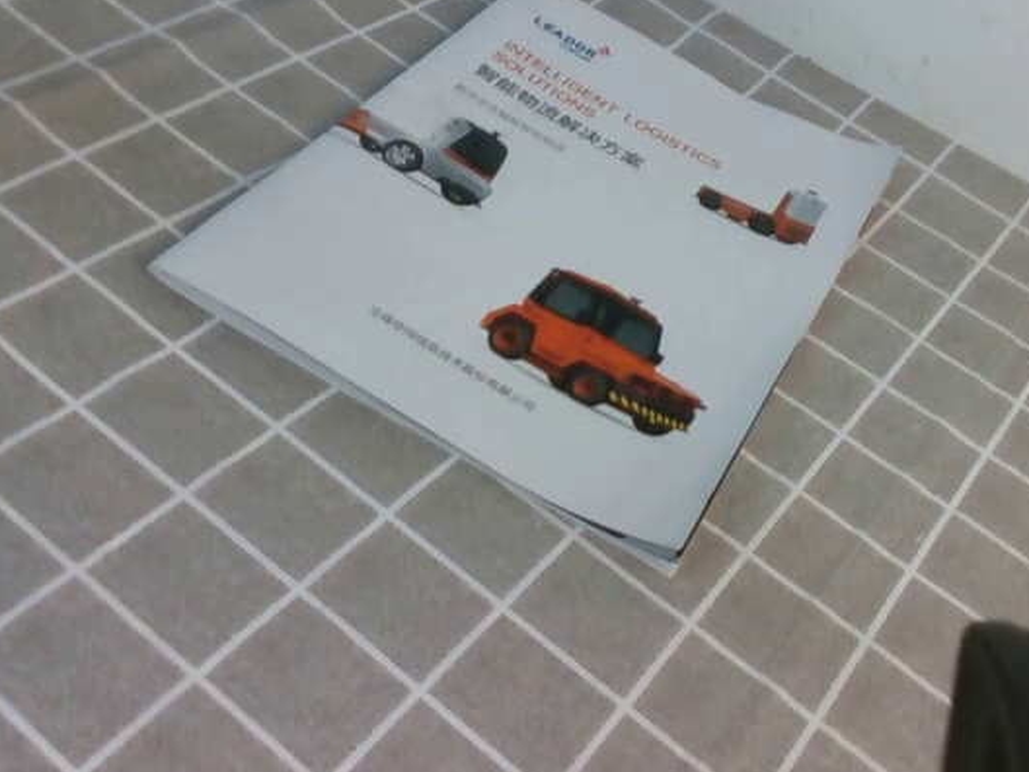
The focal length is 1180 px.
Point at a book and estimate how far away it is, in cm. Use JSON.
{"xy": [564, 254], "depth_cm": 48.5}
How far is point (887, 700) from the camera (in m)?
0.39
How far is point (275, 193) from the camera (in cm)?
46.4
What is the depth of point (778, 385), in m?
0.47
